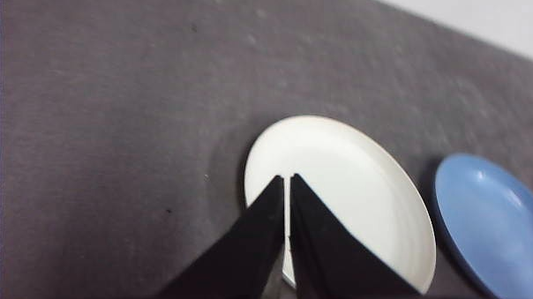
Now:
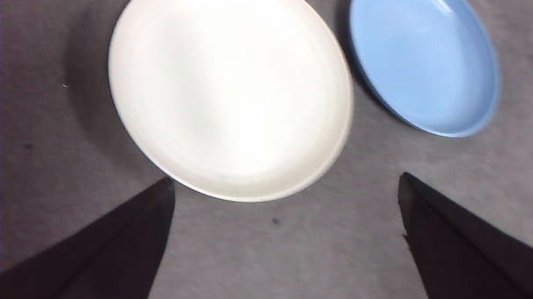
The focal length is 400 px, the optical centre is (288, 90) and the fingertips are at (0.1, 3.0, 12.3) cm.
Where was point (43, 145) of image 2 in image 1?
[179, 213]
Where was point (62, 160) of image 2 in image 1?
[188, 229]
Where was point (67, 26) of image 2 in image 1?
[218, 135]
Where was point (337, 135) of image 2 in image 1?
[422, 280]
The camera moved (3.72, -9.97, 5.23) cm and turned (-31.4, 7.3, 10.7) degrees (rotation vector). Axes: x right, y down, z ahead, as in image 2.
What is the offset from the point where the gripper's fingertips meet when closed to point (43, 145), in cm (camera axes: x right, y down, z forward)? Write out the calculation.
In image 1: (179, 213)
Lens distortion: small
Corrected for the turn = (179, 213) rotated by (31.4, -7.3, -10.7) degrees = (130, 13)
Shift in y = 13 - 145 = -132 px
Pixels from centre = 13 - 90 = -77 px
Depth = (focal length * move down - pixels from centre * move ahead) / shift = (400 * (-9.97) - (-77) * 5.23) / (-132) = (-3988 - (-402.71)) / (-132) = -3585.29 / (-132) = 27.2 cm
Right of the camera ≈ -16.5 cm
Down from the camera ≈ 3.7 cm
Offset = (right, down, depth) - fingertips = (-16.5, 3.7, 27.2) - (0.1, 3.0, 12.3) = (-16.6, 0.7, 14.9) cm
Between the fingers? no
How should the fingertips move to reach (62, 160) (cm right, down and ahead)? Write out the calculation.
In image 1: (188, 229)
Lens distortion: small
Corrected for the turn = (188, 229) rotated by (31.4, -7.3, -10.7) degrees = (144, 26)
Shift in y = 26 - 160 = -134 px
Pixels from centre = 26 - 90 = -64 px
Depth = (focal length * move down - pixels from centre * move ahead) / shift = (400 * (-9.97) - (-64) * 5.23) / (-134) = (-3988 - (-334.72)) / (-134) = -3653.28 / (-134) = 27.3 cm
Right of the camera = (x - centre x) * depth / focal length = (62 - 288) * 27.3 / 400 = -15.4 cm
Down from the camera = (y - centre y) * depth / focal length = (160 - 90) * 27.3 / 400 = 4.8 cm
Offset = (right, down, depth) - fingertips = (-15.4, 4.8, 27.3) - (0.1, 3.0, 12.3) = (-15.5, 1.8, 15.0) cm
Between the fingers? no
